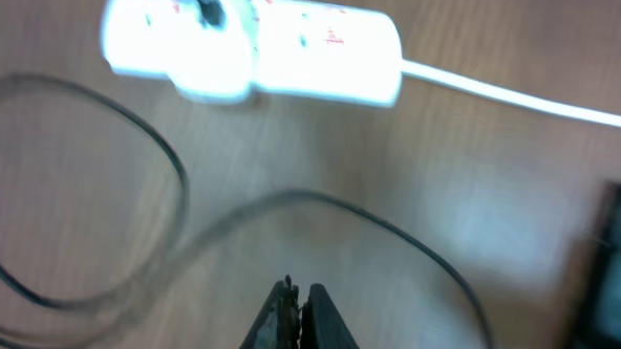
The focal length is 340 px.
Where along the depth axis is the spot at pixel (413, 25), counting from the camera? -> 27.2 centimetres
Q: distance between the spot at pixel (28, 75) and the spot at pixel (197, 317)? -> 22.7 centimetres
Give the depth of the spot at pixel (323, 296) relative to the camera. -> 8.3 centimetres
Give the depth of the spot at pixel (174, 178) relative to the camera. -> 26.4 centimetres
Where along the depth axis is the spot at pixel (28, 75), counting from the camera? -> 25.5 centimetres
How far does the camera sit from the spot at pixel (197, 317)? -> 26.8 centimetres
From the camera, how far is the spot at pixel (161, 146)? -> 26.2 centimetres
